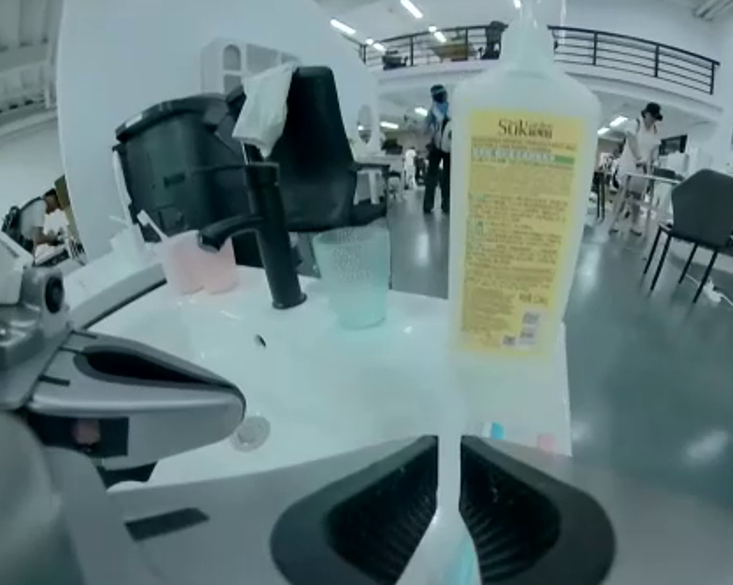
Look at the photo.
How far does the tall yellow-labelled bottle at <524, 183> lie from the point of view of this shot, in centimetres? 13.7 centimetres
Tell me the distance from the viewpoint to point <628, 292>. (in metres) 1.146 metres
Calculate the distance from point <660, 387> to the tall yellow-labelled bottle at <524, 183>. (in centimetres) 118.4 centimetres
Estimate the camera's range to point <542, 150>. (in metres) 0.124 metres
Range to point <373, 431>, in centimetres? 18.7 centimetres
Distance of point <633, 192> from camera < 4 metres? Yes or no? yes
